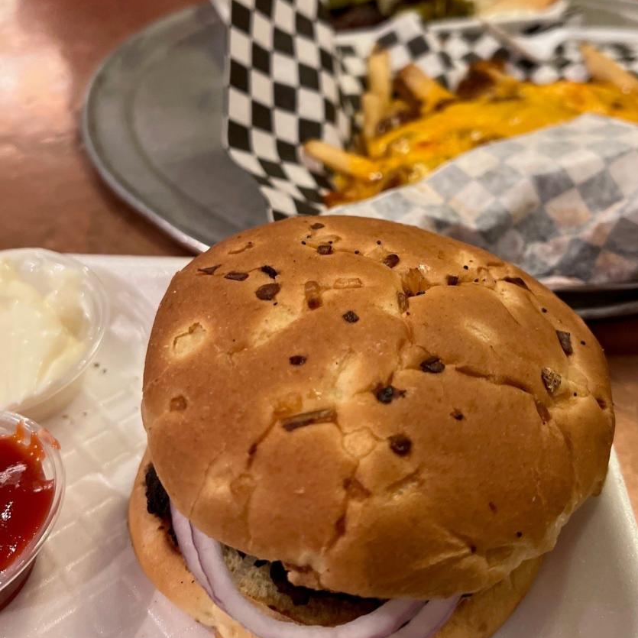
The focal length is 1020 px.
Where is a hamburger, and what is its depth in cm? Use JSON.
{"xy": [360, 443], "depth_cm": 22.1}
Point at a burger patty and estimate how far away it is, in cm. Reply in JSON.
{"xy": [268, 577], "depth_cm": 24.0}
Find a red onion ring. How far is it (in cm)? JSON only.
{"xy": [289, 629], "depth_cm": 23.4}
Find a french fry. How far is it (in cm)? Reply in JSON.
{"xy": [376, 92], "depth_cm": 45.3}
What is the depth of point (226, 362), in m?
0.23
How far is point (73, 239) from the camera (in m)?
0.38
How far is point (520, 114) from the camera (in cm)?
40.1
